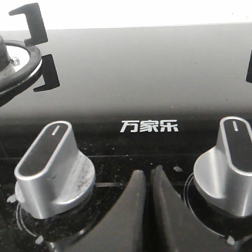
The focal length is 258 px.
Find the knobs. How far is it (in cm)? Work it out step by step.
Position in the image: (54, 170)
Endpoints: (32, 142), (70, 209)
Size in pixels = √((70 − 32)² + (209 − 142)²) = 77 px
Physical size ≈ 4.3 cm
Depth = focal length × physical size / size in pixels = 258 × 4.3 / 77 = 14.4 cm
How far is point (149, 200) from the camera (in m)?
0.10
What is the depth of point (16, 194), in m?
0.14
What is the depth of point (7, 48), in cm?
35.3
